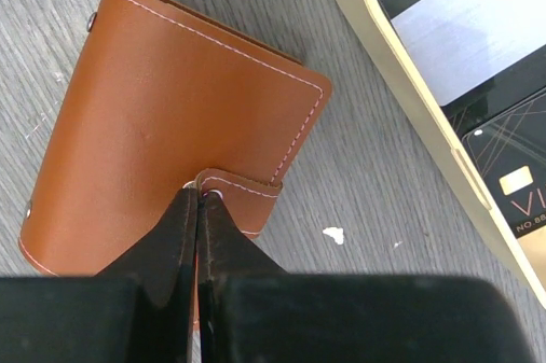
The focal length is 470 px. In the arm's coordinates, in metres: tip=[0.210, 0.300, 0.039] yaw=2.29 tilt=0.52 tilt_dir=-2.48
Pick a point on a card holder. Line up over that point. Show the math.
Card holder: pixel (192, 107)
Going straight down, the gripper lands at: (193, 164)
Error right in the picture ≈ -0.001 m
Error up in the picture ≈ 0.030 m
Picture right, in the arm's axes = (cos(yaw), sin(yaw)) = (cos(2.29), sin(2.29)) = (-0.659, 0.752)
Picture up, in the arm's axes = (-sin(yaw), cos(yaw)) = (-0.752, -0.659)
Move = error right × picture right + error up × picture up = -0.001 × (-0.659, 0.752) + 0.030 × (-0.752, -0.659) = (-0.022, -0.021) m
New position = tip + move = (0.210, 0.300) + (-0.022, -0.021) = (0.188, 0.279) m
Length of the move = √((-0.022)² + (-0.021)²) = 0.030 m
Already lined up (within 0.02 m)? 0.030 ≥ 0.02, so no
